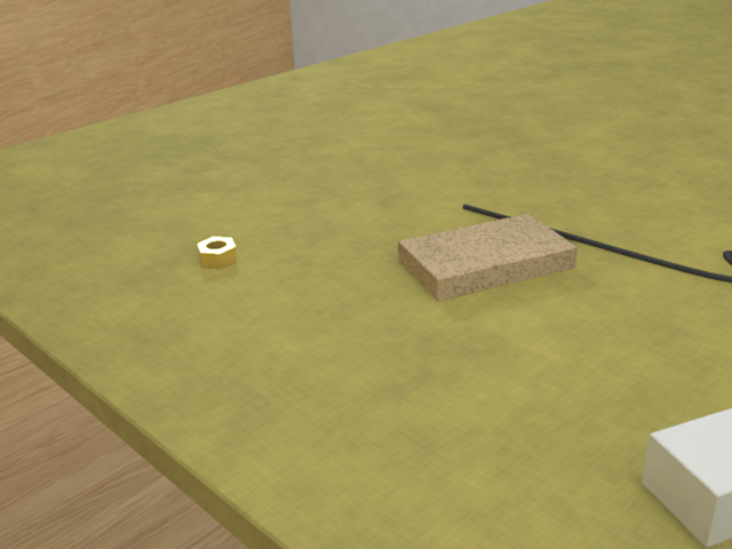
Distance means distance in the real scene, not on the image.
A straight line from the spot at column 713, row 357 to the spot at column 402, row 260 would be eleven inches long.
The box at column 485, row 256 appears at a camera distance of twenty-nine inches.
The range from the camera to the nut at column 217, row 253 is thirty inches.
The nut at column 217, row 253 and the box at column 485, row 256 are ten inches apart.
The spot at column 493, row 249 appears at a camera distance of twenty-nine inches.
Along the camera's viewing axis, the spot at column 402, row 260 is thirty inches out.
